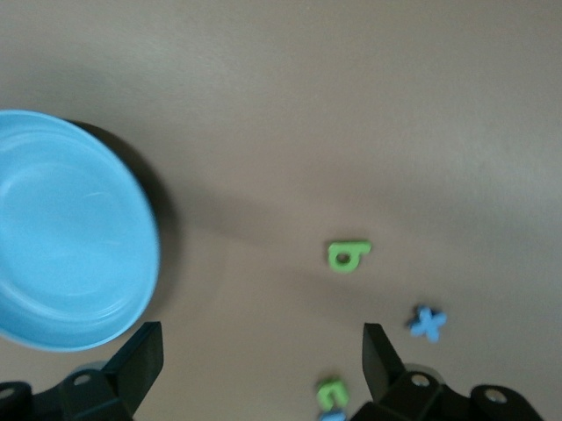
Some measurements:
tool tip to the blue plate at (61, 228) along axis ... 5 inches
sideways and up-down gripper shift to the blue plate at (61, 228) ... 7 inches to the left, 2 inches up
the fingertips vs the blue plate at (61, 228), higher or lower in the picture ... lower
